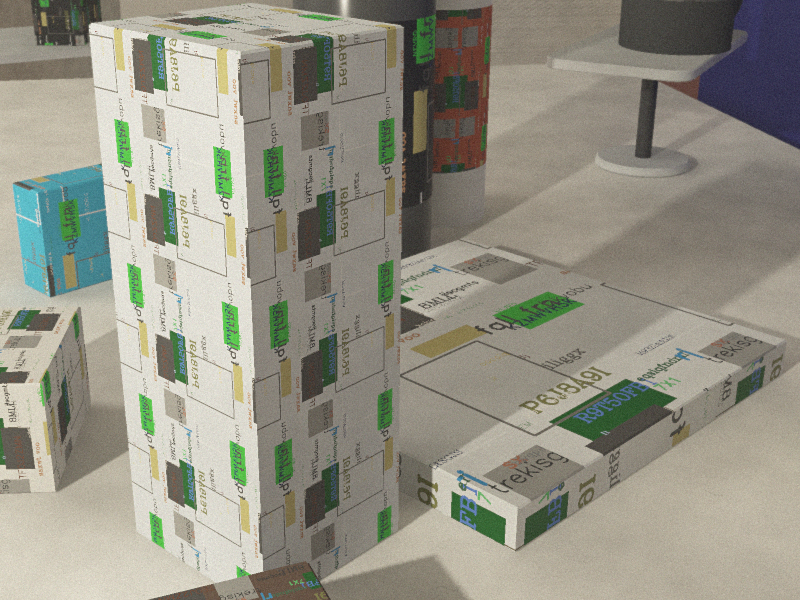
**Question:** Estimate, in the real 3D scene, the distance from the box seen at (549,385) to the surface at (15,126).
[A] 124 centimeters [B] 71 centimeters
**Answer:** B

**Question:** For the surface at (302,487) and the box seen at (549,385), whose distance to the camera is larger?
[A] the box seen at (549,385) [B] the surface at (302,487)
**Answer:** A

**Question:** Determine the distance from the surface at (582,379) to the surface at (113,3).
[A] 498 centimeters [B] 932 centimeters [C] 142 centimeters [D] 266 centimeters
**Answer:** A

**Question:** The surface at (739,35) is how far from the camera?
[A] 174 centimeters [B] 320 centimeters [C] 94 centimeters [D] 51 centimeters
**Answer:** C

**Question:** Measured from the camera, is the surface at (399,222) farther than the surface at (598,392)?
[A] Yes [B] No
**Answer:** B

